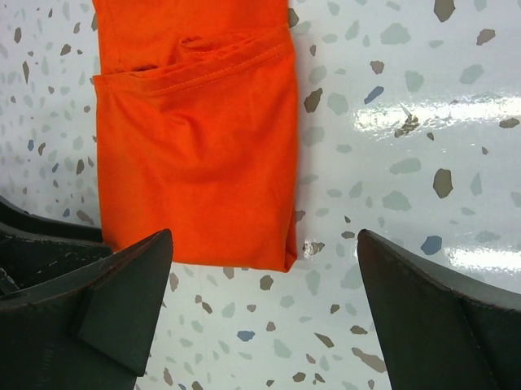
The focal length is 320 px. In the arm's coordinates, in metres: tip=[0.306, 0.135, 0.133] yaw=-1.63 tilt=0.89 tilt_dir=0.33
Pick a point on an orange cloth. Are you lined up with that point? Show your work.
Orange cloth: at (196, 83)
Spot straight below the gripper: (329, 212)
Error right in the picture ≈ -0.106 m
Error up in the picture ≈ 0.107 m
Picture right, in the arm's axes = (cos(yaw), sin(yaw)) = (cos(-1.63), sin(-1.63)) = (-0.059, -0.998)
Picture up, in the arm's axes = (-sin(yaw), cos(yaw)) = (0.998, -0.059)
Move = error right × picture right + error up × picture up = -0.106 × (-0.059, -0.998) + 0.107 × (0.998, -0.059) = (0.113, 0.099) m
New position = tip + move = (0.306, 0.135) + (0.113, 0.099) = (0.419, 0.234) m
Length of the move = √(0.113² + 0.099²) = 0.150 m
Lined up (within 0.02 m)? 0.150 ≥ 0.02, so no
